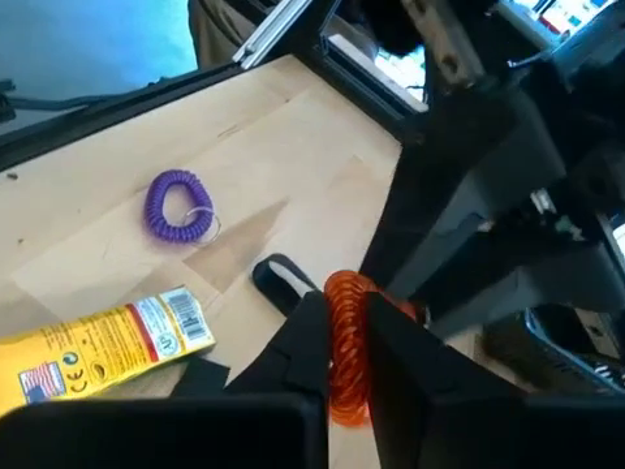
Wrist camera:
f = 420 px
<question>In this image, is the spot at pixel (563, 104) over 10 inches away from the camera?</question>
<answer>No.</answer>
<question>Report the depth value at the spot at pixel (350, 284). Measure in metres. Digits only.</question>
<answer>0.106</answer>
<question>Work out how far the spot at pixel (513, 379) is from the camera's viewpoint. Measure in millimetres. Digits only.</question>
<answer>345</answer>
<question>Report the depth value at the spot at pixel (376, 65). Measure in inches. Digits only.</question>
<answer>25.0</answer>
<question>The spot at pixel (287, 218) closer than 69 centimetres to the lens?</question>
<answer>Yes.</answer>
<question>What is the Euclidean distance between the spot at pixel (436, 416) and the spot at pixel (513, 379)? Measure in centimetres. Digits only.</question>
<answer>33.8</answer>
